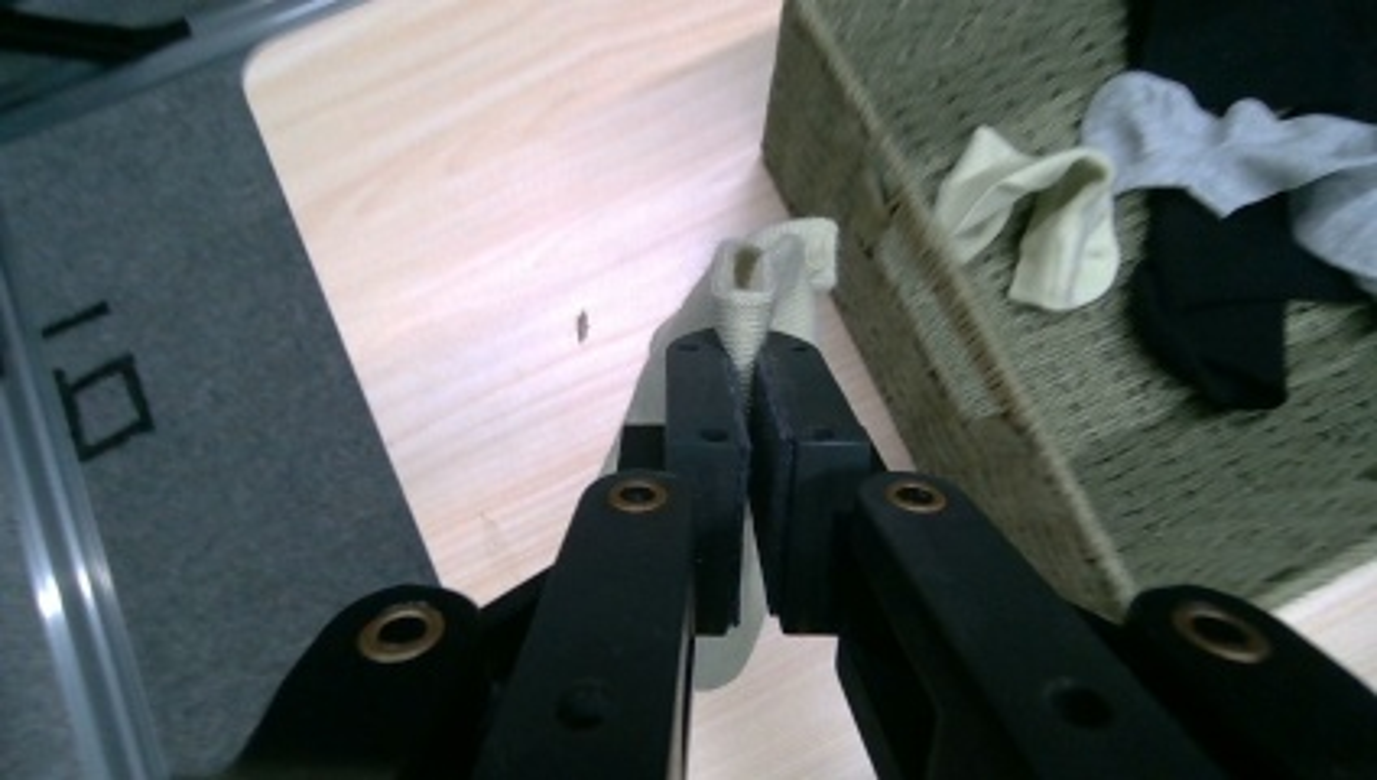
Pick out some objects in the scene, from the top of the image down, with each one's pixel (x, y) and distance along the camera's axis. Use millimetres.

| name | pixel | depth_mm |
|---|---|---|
| black sock | [1209, 297] | 332 |
| woven storage basket | [1105, 469] | 335 |

